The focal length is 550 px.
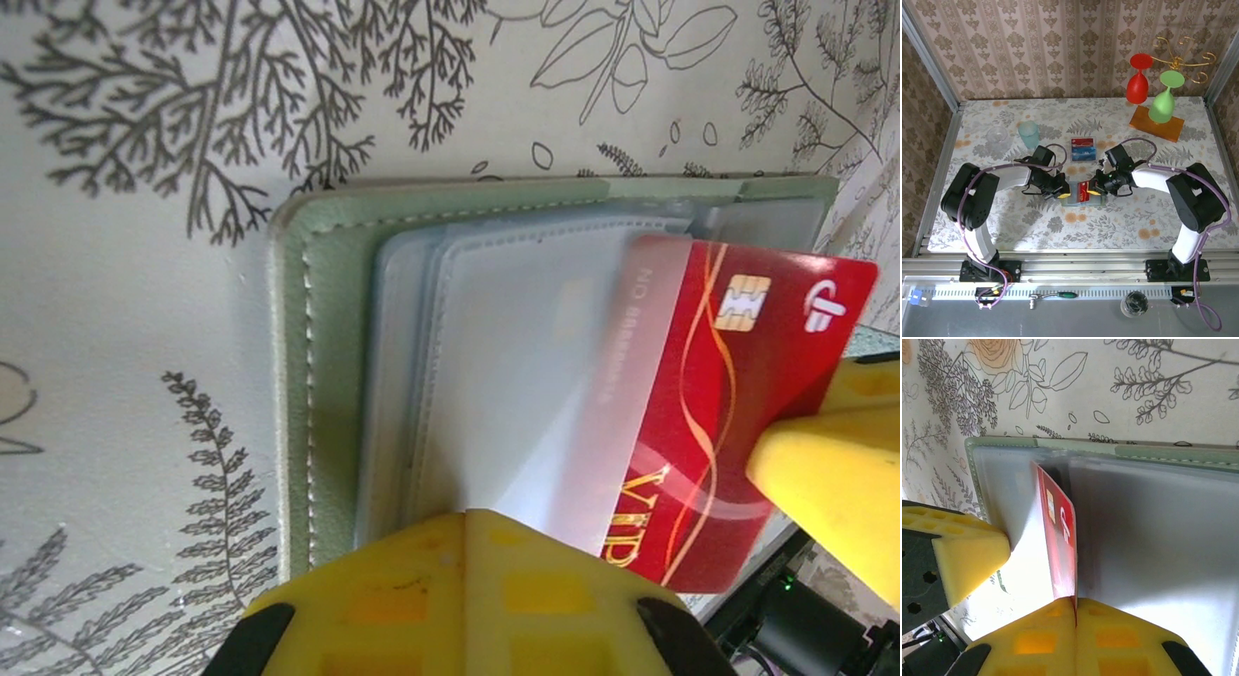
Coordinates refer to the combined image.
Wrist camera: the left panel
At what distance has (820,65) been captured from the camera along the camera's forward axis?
12.4 cm

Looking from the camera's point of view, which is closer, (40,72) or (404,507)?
(40,72)

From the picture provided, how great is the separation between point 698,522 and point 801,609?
1.197 ft

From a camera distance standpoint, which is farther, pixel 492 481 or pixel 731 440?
pixel 731 440

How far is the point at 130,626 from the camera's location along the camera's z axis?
71 millimetres

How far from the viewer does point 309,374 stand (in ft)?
0.23

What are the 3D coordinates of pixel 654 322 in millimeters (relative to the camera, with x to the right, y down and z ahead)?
(37, -3, 102)

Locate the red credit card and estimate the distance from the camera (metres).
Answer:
[718, 423], 0.114 metres

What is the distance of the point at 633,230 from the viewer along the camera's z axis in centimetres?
9.3

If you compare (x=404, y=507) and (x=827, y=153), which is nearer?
(x=404, y=507)

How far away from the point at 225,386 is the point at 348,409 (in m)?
0.02

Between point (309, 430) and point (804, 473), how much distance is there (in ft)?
0.32

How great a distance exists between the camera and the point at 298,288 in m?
0.06

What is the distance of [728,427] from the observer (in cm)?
11.5

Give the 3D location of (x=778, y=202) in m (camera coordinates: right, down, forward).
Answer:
(0.078, -0.033, 0.132)

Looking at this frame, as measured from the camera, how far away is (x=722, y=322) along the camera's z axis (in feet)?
0.34

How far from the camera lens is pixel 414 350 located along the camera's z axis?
73 millimetres
